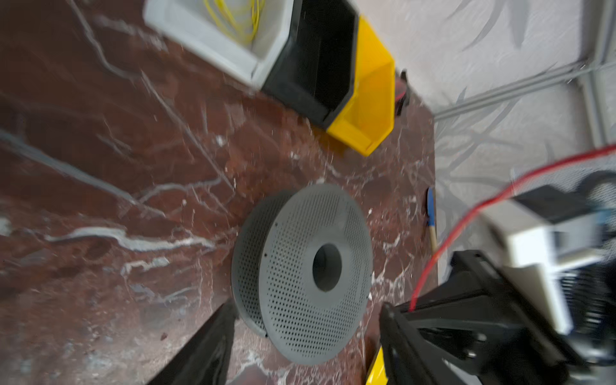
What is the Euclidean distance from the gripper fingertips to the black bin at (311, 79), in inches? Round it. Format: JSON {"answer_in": 14}
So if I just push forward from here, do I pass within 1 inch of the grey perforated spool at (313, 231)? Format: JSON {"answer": false}
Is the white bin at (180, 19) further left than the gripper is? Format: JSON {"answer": true}
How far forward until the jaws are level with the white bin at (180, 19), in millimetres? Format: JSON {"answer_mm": 191}
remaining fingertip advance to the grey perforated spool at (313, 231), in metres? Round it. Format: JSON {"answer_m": 0.15}
